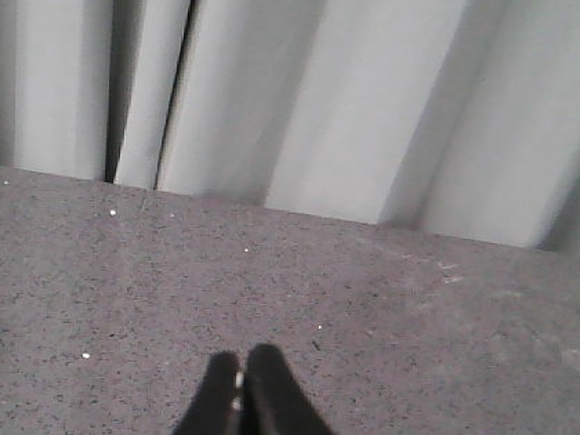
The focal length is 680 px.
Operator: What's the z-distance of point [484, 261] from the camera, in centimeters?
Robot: 70.3
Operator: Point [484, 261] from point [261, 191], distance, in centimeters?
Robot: 23.8
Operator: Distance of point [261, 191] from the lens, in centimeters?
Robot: 73.3
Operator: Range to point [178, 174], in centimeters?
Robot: 67.9
